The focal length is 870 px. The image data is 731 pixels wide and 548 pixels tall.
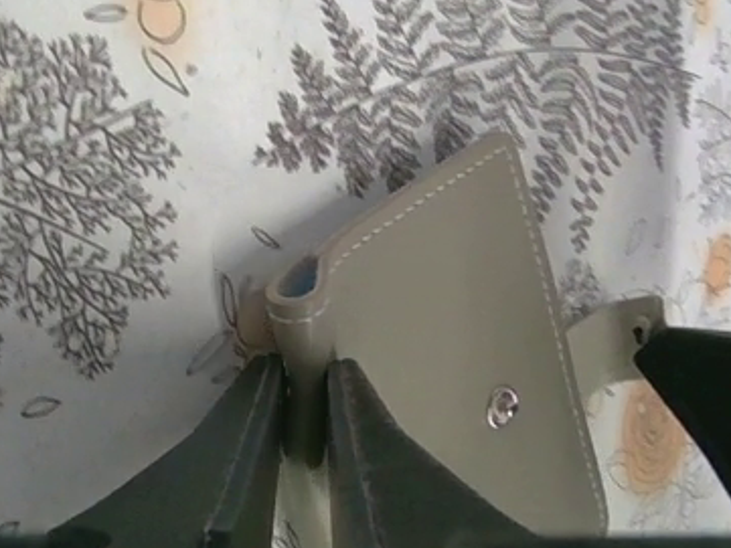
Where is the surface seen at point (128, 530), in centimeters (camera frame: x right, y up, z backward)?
(-2.1, -2.2, -7.5)

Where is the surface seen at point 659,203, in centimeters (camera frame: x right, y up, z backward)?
(8.1, 2.0, -24.8)

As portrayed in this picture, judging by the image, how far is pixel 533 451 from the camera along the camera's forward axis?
0.631 ft

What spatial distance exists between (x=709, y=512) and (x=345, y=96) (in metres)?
0.208

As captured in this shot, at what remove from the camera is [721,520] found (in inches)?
11.79

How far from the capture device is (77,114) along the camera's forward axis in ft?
0.403

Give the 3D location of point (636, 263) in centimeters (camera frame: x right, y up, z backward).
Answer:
(7.4, 0.3, -24.2)

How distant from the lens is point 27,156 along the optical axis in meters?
0.118

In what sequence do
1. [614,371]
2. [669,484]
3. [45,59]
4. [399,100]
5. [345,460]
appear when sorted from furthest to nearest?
[669,484], [614,371], [399,100], [45,59], [345,460]

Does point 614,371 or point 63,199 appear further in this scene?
point 614,371

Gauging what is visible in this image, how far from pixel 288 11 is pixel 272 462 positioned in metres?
0.076

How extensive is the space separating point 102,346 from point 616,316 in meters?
0.140

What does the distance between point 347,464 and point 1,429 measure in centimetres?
5.3

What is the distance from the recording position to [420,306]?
0.535 feet

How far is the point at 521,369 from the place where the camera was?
187mm

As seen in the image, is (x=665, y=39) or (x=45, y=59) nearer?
(x=45, y=59)

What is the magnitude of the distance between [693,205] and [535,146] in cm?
8.3

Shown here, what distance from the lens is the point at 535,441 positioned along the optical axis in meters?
0.193

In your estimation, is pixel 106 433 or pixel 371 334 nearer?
pixel 106 433

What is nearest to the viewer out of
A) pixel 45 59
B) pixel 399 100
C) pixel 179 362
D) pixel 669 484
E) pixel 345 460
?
pixel 345 460

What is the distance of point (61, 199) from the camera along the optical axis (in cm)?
12.2

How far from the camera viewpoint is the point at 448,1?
17.7 cm

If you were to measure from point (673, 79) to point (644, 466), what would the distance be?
0.363 ft
